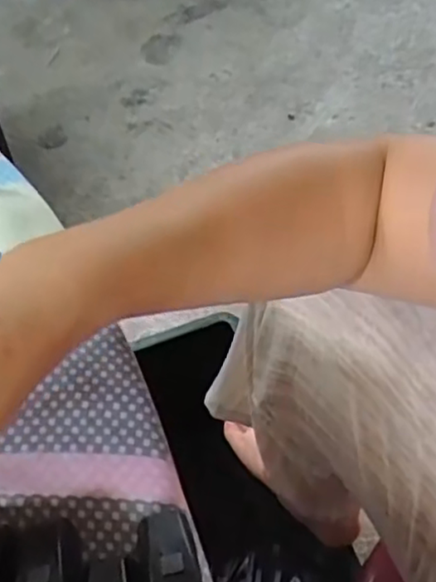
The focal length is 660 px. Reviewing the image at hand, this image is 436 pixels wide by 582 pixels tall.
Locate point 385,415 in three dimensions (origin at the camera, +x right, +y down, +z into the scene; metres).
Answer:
(0.101, 0.075, 0.397)

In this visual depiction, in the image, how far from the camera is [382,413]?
0.397 meters

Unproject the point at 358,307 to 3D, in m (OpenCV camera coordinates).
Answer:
(0.083, 0.010, 0.388)

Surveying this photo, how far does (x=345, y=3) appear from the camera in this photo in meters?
2.053

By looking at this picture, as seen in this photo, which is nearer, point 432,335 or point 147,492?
point 147,492

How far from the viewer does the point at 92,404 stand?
0.288 m

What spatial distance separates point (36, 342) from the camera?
0.762 feet

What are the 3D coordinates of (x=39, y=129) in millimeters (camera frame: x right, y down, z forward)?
(-444, -402, 1683)

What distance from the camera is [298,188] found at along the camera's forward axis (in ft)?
1.034

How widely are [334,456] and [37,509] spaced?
0.763 feet

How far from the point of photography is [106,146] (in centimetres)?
167.2

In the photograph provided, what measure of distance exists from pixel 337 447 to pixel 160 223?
0.222m

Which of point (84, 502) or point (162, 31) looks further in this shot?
point (162, 31)

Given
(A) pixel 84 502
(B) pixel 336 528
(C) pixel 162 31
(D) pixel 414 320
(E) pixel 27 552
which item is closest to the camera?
(E) pixel 27 552

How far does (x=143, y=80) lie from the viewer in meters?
1.789

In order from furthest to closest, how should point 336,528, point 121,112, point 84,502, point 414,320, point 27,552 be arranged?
1. point 121,112
2. point 336,528
3. point 414,320
4. point 84,502
5. point 27,552

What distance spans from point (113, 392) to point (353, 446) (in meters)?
0.193

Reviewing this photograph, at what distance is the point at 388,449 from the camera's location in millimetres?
406

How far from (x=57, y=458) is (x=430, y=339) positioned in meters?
0.227

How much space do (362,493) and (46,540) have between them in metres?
0.263

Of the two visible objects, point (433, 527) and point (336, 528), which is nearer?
point (433, 527)

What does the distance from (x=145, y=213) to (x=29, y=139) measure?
1485 millimetres

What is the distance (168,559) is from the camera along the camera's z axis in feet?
0.749
